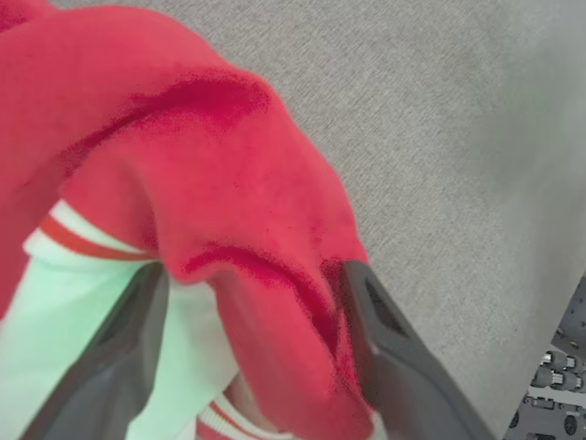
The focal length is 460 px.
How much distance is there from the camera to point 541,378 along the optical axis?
0.536 metres

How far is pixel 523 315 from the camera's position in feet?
0.973

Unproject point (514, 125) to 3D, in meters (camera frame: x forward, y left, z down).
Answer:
(0.306, -0.143, -0.061)

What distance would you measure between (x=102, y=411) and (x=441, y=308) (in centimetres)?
21.6

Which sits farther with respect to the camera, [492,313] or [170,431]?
[492,313]

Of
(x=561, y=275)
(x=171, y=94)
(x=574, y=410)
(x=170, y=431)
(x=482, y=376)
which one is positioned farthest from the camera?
(x=574, y=410)

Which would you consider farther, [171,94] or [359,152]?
[359,152]

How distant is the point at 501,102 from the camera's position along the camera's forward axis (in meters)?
0.302

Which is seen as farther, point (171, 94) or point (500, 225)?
point (500, 225)

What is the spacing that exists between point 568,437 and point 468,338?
0.438 m

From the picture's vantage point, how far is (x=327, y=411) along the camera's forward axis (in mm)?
92

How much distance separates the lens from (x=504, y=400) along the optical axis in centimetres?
27.8

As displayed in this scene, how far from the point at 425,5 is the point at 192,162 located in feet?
0.799

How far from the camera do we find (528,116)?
315 millimetres

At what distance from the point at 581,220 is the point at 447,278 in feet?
0.505

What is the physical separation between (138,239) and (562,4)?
39.0 cm

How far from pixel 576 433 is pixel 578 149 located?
16.49 inches

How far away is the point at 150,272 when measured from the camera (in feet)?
0.312

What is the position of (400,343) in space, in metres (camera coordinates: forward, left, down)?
(0.081, -0.019, 0.022)

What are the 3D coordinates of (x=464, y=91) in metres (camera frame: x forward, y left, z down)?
(0.285, -0.103, -0.078)

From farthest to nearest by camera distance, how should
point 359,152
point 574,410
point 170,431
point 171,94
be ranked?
point 574,410
point 359,152
point 170,431
point 171,94

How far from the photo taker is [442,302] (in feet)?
0.833

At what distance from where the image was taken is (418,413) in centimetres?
7.0
